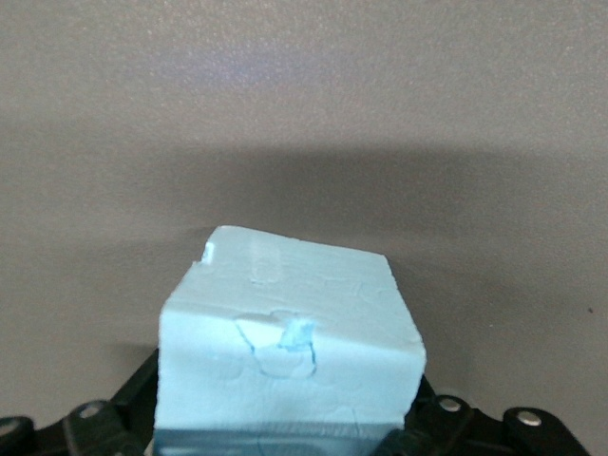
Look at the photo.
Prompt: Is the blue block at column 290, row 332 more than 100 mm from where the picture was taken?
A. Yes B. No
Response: B.

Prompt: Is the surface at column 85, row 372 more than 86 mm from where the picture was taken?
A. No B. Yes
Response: B.

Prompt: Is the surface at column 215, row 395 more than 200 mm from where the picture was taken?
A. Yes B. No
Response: B.

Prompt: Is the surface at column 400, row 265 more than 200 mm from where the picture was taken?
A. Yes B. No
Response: B.

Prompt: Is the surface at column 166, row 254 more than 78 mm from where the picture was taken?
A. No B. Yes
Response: B.

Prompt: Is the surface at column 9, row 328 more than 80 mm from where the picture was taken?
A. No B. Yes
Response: B.

